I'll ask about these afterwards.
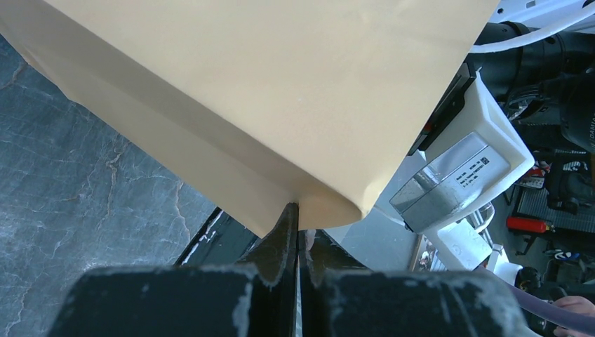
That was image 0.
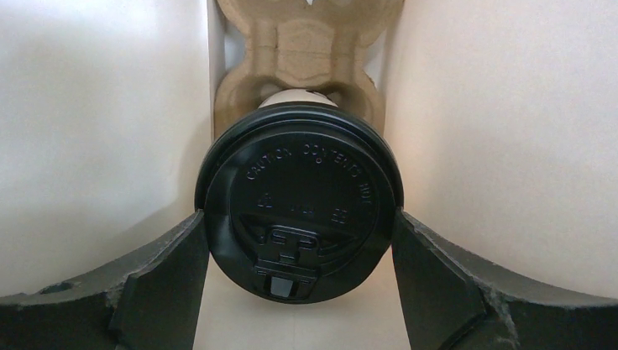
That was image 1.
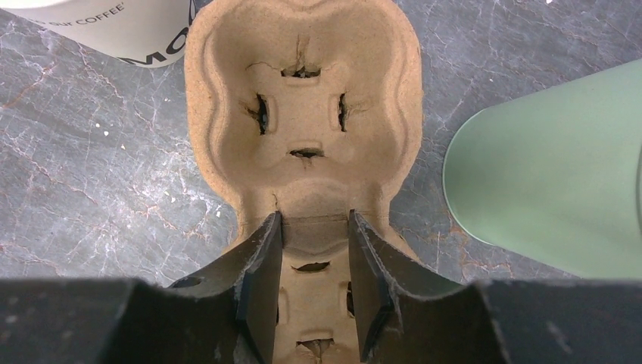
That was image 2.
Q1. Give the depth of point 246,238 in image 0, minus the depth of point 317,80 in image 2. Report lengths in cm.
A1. 18.6 cm

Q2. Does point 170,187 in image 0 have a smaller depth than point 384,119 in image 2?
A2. no

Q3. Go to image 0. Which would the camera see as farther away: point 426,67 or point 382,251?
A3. point 382,251

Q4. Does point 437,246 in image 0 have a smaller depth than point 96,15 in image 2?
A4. no

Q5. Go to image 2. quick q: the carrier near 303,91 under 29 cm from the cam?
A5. yes

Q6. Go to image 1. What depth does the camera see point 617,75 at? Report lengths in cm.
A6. 11.7 cm

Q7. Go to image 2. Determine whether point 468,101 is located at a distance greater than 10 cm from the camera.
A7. yes

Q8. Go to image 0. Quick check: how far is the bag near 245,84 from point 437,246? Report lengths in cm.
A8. 12.5 cm

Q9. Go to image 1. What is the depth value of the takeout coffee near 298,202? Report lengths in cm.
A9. 13.7 cm

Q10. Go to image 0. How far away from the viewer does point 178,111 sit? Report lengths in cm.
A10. 12.7 cm

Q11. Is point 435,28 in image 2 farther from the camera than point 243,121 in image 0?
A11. yes

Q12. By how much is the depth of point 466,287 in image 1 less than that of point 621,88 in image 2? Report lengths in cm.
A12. 4.4 cm

